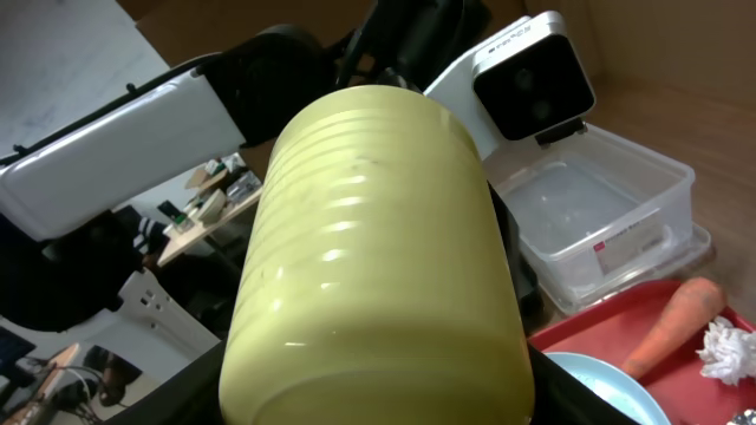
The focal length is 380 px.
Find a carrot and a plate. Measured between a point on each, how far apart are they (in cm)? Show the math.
Carrot: at (697, 302), depth ≈ 36.5 cm
Plate: at (610, 383), depth ≈ 37.9 cm
Difference in the image plane ≈ 11.3 cm
Depth difference = 37.9 - 36.5 = 1.4 cm
Total distance = √(difference in the image plane² + depth difference²) = √(11.3² + 1.4²) = 11.4 cm
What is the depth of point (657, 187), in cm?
47.5
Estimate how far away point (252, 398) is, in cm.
6.4
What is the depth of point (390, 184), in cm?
8.0
